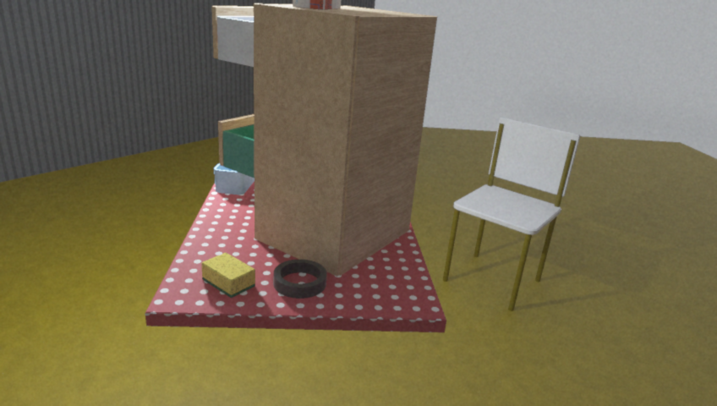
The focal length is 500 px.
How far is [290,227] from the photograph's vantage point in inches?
40.72

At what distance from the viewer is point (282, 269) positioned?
0.97 m

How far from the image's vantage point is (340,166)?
0.91 meters

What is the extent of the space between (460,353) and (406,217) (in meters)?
1.24

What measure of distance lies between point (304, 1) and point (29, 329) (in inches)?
78.39

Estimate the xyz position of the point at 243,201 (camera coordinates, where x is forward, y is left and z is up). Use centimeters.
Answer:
(128.9, 29.7, 0.3)

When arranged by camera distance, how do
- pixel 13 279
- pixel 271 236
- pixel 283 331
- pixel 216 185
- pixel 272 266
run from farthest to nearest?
pixel 13 279 → pixel 283 331 → pixel 216 185 → pixel 271 236 → pixel 272 266

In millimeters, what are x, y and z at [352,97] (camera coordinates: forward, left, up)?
(860, 11, 181)

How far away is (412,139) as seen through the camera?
1.08 m

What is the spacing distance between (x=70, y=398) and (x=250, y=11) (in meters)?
1.55

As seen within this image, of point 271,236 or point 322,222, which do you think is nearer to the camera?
point 322,222

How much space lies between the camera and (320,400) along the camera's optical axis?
1.89 metres

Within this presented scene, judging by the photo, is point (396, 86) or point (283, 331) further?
point (283, 331)

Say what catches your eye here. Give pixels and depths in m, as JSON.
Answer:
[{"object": "sponge", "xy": [228, 275], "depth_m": 0.900}]

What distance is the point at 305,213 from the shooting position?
1.00 metres

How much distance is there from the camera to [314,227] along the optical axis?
3.257ft

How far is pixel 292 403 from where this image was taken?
1.86 metres

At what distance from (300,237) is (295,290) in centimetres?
14.5
